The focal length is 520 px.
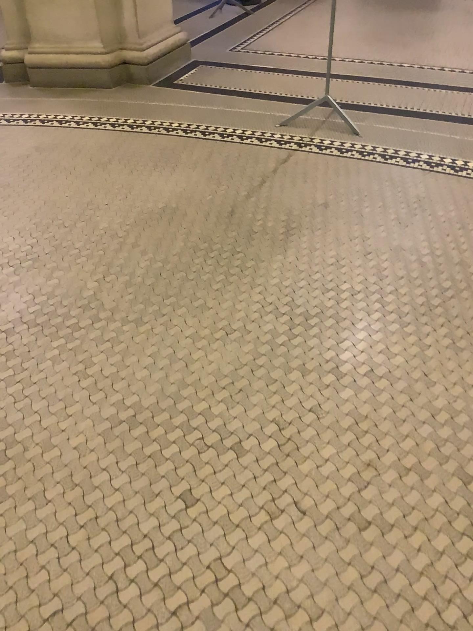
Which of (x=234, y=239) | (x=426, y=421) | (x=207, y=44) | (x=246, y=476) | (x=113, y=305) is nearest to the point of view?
(x=246, y=476)

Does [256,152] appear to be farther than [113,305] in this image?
Yes

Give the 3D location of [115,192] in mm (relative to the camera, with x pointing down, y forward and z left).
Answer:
(-604, 2709, 621)

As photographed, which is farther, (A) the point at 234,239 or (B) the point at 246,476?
(A) the point at 234,239

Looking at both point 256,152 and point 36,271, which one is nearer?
point 36,271

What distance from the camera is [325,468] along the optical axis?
1.44 metres

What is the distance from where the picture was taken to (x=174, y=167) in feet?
9.61

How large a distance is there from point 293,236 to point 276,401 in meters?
0.95

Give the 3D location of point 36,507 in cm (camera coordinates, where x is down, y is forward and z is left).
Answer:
(52, 137, 52)

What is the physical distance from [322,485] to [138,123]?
9.24ft

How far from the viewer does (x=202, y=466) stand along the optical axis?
57.4 inches

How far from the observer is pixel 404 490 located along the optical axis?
1.38m

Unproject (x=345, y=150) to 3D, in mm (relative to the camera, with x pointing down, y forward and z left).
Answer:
(-923, 3045, -638)

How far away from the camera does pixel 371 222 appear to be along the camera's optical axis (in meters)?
2.43

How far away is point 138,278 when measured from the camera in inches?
83.9

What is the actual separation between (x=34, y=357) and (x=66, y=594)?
828 mm

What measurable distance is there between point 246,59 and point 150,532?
13.8 feet

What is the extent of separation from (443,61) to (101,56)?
2.72 meters

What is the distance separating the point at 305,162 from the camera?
2930 mm

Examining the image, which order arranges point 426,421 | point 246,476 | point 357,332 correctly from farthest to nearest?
point 357,332 → point 426,421 → point 246,476

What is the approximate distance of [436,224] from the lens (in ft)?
7.89

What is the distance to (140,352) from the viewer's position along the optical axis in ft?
5.91

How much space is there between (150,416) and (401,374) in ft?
2.67
